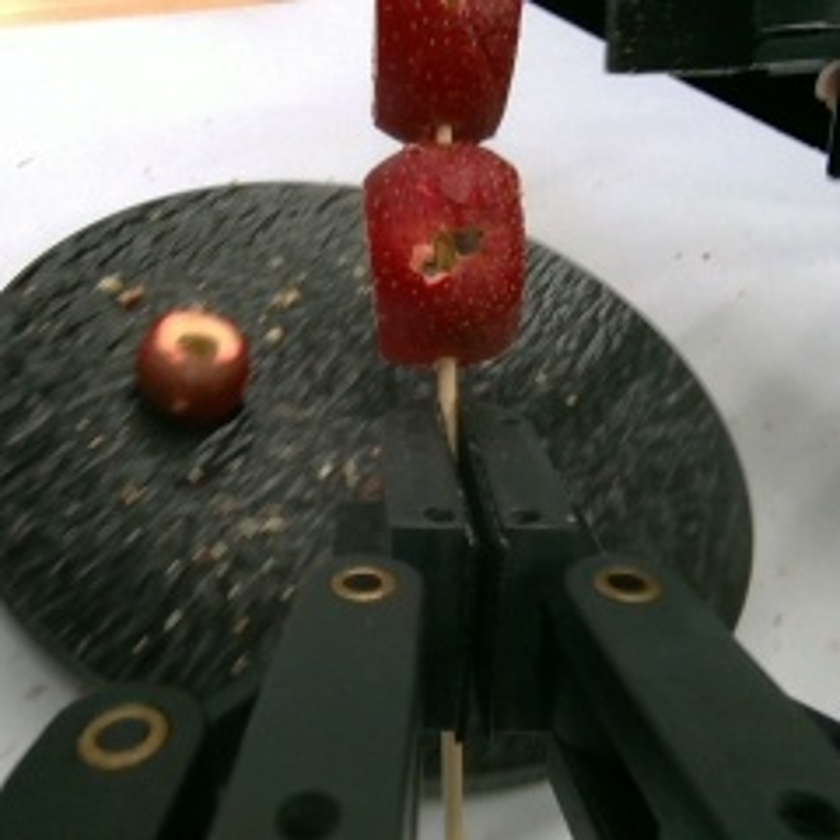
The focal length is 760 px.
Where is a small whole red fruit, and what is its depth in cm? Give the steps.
Location: (194, 365)
Edges: (192, 309), (192, 421)
Size in pixels = 421 - 309 = 112 px
Physical size ≈ 3.1 cm
Distance = focal length · physical size / size in pixels = 760 · 3.1 / 112 = 21.0 cm
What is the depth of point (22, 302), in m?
0.204
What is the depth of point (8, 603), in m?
0.144
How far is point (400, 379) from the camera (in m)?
0.232
